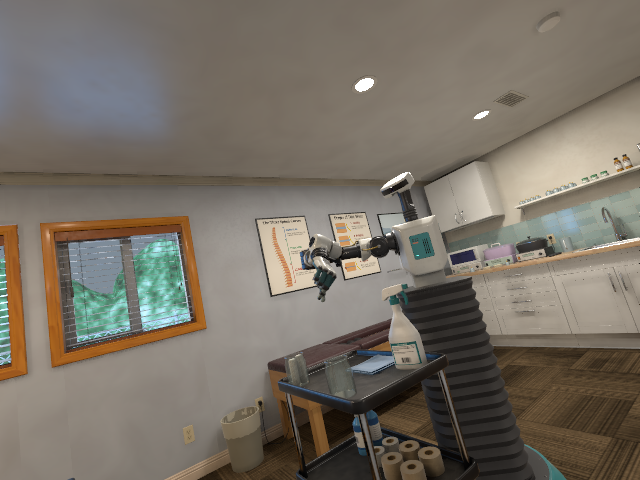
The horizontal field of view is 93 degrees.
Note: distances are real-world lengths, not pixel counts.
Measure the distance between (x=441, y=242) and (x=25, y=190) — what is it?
273.6 centimetres

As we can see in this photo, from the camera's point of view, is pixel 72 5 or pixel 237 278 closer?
pixel 72 5

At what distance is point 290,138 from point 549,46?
1923 mm

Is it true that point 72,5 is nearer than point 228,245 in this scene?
Yes

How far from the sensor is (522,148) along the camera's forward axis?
145.13 inches

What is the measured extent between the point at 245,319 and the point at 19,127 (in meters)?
1.953

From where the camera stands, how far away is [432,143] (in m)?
3.287

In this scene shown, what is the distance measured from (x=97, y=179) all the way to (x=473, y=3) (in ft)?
9.001

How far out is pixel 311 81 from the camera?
1.885m

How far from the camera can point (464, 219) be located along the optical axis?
4025 mm

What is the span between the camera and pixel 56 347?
6.555 ft

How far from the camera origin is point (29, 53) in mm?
1304

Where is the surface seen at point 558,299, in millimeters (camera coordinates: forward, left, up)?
(3047, -2377, -593)

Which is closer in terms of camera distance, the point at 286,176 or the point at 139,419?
the point at 139,419

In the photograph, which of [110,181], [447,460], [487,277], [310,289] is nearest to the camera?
[447,460]

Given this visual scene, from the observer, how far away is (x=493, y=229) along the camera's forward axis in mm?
4054

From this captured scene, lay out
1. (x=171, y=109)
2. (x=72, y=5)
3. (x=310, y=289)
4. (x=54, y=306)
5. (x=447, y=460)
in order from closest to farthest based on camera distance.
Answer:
(x=447, y=460), (x=72, y=5), (x=171, y=109), (x=54, y=306), (x=310, y=289)

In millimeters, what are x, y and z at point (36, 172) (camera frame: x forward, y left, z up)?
(2147, 1990, 474)

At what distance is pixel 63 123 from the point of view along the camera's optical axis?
5.737 feet

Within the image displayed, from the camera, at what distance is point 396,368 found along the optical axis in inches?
40.45

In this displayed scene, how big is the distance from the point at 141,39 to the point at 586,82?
3.501 meters

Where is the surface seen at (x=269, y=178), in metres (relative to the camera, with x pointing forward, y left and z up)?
(3.173, 0.524, 0.638)

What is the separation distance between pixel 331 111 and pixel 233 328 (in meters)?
1.940
